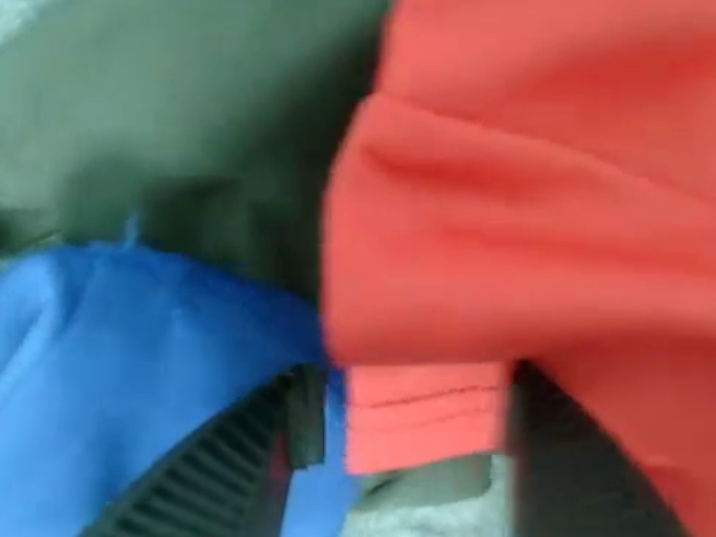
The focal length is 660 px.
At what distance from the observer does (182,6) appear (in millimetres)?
118

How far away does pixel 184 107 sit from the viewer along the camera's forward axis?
121mm

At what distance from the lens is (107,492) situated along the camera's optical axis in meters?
0.10

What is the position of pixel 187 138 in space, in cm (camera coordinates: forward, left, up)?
(12.3, 3.2, 2.4)

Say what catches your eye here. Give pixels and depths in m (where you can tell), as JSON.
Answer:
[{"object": "red shirt", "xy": [600, 179]}, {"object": "blue shirt", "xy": [115, 370], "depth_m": 0.107}]

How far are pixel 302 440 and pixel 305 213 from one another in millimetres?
45

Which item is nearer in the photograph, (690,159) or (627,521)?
(627,521)

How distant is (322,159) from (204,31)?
0.03m

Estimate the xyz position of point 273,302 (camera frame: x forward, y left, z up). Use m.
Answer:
(0.132, 0.017, -0.007)

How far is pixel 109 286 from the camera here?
109mm

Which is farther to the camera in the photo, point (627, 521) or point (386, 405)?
point (386, 405)

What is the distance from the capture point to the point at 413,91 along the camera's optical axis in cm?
12.3

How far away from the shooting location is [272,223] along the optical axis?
13.3 centimetres

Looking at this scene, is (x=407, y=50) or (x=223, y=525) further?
(x=407, y=50)

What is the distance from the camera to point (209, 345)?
0.12 metres

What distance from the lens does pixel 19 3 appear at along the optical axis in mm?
122

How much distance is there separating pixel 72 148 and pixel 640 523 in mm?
111
